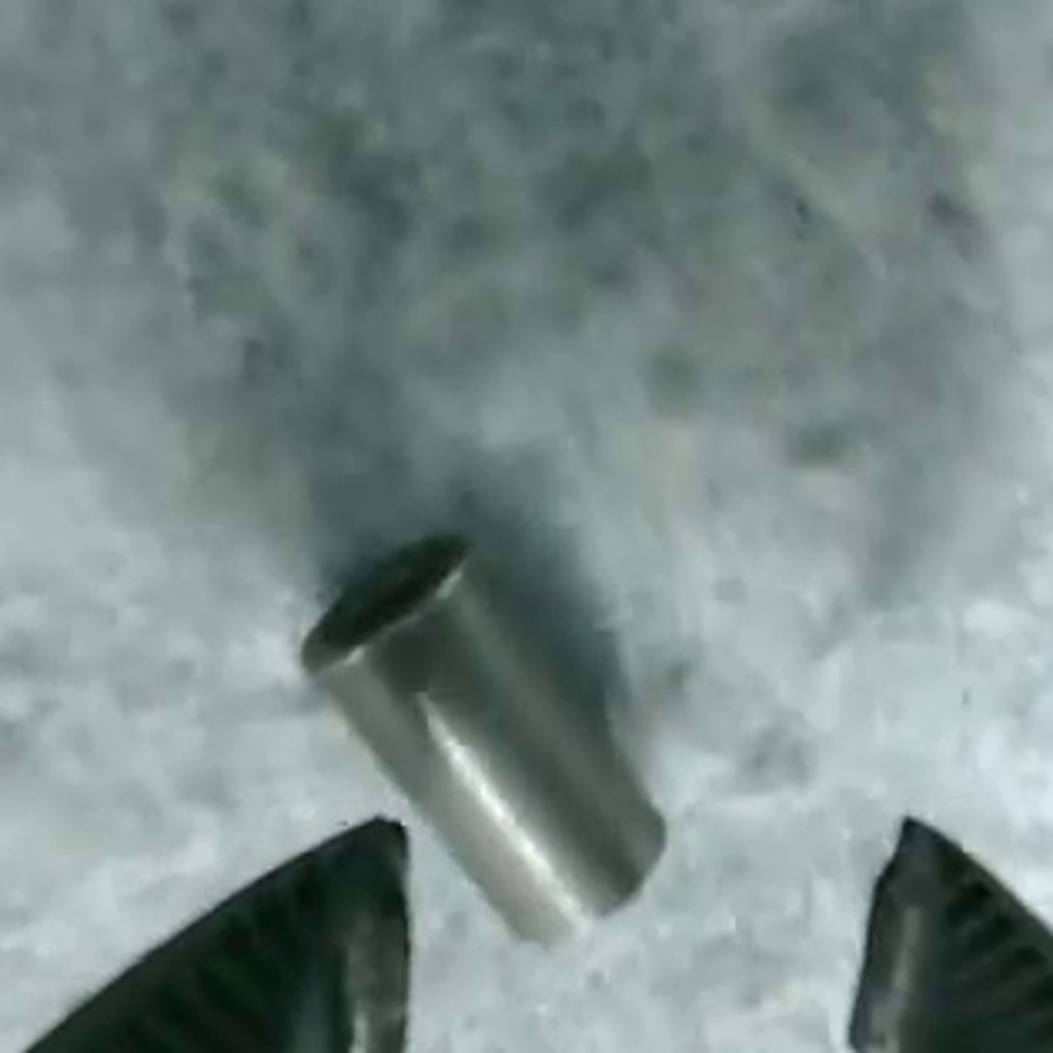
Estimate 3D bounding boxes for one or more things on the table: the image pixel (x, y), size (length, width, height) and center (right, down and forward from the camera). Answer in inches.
1. metal cylinder: [533, 793]; [1.4, 0.6, 1.0]; [-0.1, 0.7, 5.1] in

